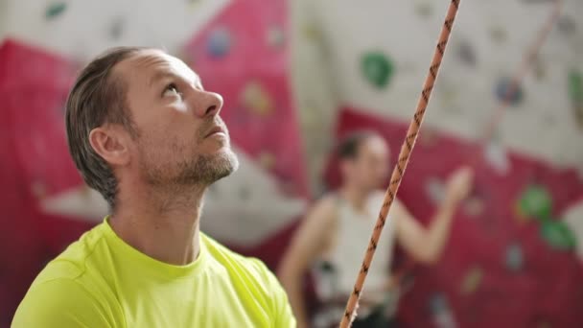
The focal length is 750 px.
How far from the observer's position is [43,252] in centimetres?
193

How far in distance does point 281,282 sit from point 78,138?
47.9 inches

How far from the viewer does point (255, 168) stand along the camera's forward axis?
208cm

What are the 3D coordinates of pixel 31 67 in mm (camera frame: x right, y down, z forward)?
(-663, -245, 1908)

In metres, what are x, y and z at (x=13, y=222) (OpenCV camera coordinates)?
(-0.70, 0.15, 1.89)

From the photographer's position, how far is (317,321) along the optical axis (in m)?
2.16

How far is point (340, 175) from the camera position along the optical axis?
2.26 metres

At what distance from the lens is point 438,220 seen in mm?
2279

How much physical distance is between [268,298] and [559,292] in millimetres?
1650

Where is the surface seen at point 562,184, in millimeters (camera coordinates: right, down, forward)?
(863, 66, 2387)

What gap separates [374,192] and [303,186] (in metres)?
0.21

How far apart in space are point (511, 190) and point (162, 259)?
163 centimetres

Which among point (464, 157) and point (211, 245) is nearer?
point (211, 245)

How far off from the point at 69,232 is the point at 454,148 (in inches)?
45.7

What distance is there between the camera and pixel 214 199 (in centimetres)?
206

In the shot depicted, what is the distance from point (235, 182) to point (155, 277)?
1.18 meters

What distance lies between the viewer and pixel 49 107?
75.9 inches

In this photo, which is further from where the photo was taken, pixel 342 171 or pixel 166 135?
pixel 342 171

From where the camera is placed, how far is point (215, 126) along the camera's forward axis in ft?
3.13

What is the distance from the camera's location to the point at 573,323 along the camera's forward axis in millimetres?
2379

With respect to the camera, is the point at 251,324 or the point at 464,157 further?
the point at 464,157
